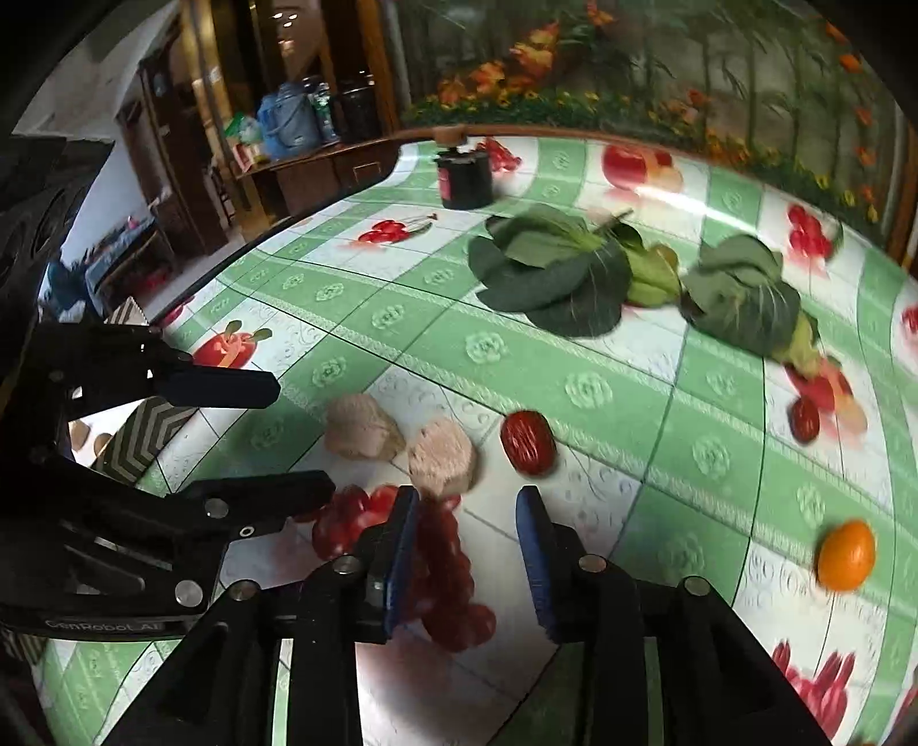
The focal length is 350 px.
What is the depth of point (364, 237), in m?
0.30
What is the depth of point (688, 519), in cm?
11.6
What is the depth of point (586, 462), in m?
0.14
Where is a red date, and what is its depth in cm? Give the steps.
Pixel: (527, 439)
Edge pixels: (517, 411), (540, 475)
Apparent size = √((540 - 517)² + (475 - 411)²) = 68 px
True size ≈ 2.6 cm
Depth = focal length · true size / apparent size = 350 · 2.6 / 68 = 13.4 cm
